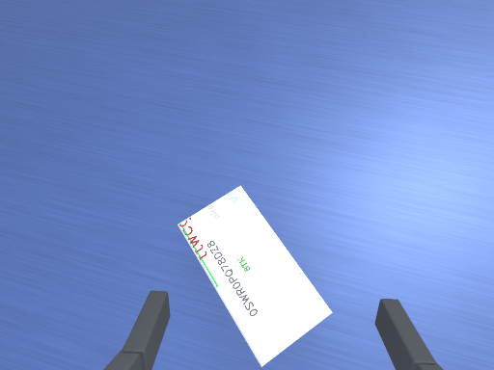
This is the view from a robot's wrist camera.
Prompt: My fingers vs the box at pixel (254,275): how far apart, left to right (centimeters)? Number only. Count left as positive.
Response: 0.9

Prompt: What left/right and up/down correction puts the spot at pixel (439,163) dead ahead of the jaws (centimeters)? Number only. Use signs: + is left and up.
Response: [-12.3, 3.9]

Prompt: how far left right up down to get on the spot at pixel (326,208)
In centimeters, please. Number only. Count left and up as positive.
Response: [-4.0, 1.3]

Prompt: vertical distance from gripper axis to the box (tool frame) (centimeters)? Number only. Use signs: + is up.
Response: 1.2

